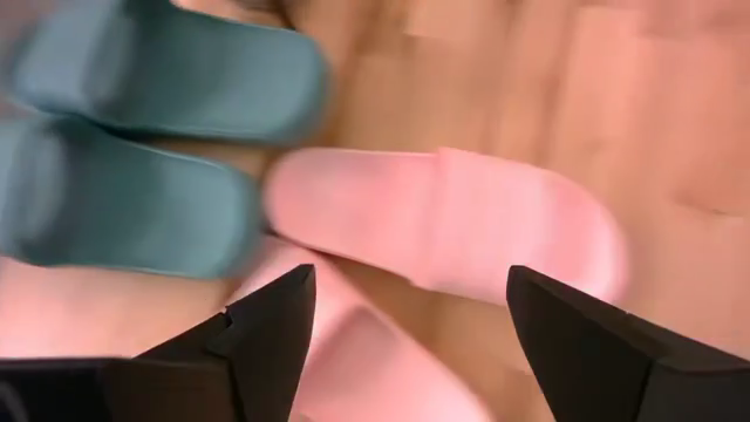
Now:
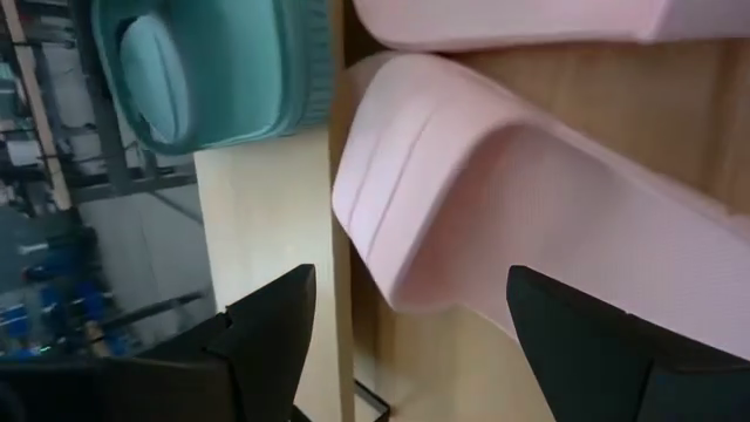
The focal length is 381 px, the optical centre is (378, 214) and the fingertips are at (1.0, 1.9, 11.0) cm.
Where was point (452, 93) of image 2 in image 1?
[331, 280]
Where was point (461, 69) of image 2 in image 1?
[335, 267]
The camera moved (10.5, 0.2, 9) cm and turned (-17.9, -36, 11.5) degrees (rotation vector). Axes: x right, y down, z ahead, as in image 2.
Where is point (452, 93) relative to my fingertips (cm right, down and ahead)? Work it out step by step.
Same point in image 1: (331, 280)
Lens distortion: small
Without the rotation = (331, 280) rotated by (17.9, 36, -11.5) degrees = (593, 139)
Disparity in x = 593 - 452 = 141 px
Pixels from centre = 593 - 378 = 215 px
Depth = (focal length * move right - pixels from centre * move ahead) / disparity = (381 * 10.5 - 215 * 9) / 141 = (4000.5 - 1935) / 141 = 2065.5 / 141 = 14.6 cm
Right of the camera = (x - centre x) * depth / focal length = (452 - 378) * 14.6 / 381 = 2.8 cm
Down from the camera = (y - centre y) * depth / focal length = (93 - 214) * 14.6 / 381 = -4.6 cm
Offset = (right, down, depth) - fingertips = (2.8, -4.6, 14.6) - (1.0, 1.9, 11.0) = (1.8, -6.5, 3.6) cm
If I closed now, would that point be between the fingertips? no
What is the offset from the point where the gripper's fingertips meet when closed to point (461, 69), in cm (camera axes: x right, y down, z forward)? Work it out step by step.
Same point in image 1: (335, 267)
Lens distortion: small
Without the rotation = (335, 267) rotated by (17.9, 36, -11.5) degrees = (595, 123)
Disparity in x = 595 - 461 = 134 px
Pixels from centre = 595 - 378 = 217 px
Depth = (focal length * move right - pixels from centre * move ahead) / disparity = (381 * 10.5 - 217 * 9) / 134 = (4000.5 - 1953) / 134 = 2047.5 / 134 = 15.3 cm
Right of the camera = (x - centre x) * depth / focal length = (461 - 378) * 15.3 / 381 = 3.3 cm
Down from the camera = (y - centre y) * depth / focal length = (69 - 214) * 15.3 / 381 = -5.8 cm
Offset = (right, down, depth) - fingertips = (3.3, -5.8, 15.3) - (1.0, 1.9, 11.0) = (2.3, -7.7, 4.3) cm
If I closed now, would that point be between the fingertips? no
